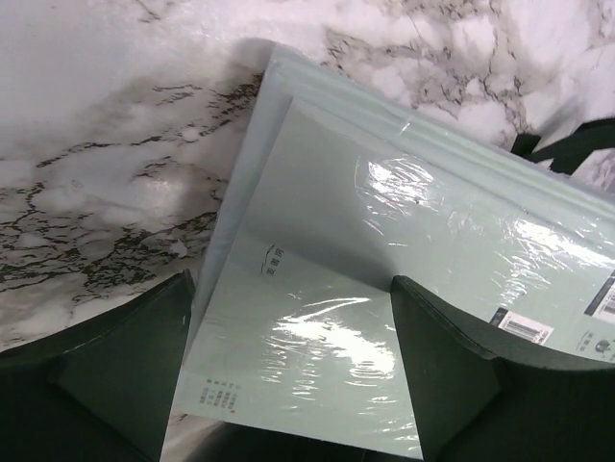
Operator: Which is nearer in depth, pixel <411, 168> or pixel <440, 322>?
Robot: pixel <440, 322>
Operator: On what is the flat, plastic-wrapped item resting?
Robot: On a marble-patterned surface.
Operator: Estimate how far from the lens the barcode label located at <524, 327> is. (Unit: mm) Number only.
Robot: 167
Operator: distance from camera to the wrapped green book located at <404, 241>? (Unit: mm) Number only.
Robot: 147
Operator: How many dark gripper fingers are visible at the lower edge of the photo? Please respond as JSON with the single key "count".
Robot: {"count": 2}
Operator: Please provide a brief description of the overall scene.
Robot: A flat, pale grey-green item in shiny clear plastic lies on a white surface with dark, marble-like veining. Printed markings and barcodes are visible on it, and a dark green object lies beside it. Dark gripper fingers reach in from the bottom of the view.
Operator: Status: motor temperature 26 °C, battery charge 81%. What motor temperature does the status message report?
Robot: The reported motor temperature is 26 °C.
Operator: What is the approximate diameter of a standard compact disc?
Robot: About 12 centimetres.
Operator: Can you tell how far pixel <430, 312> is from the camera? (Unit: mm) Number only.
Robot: 103
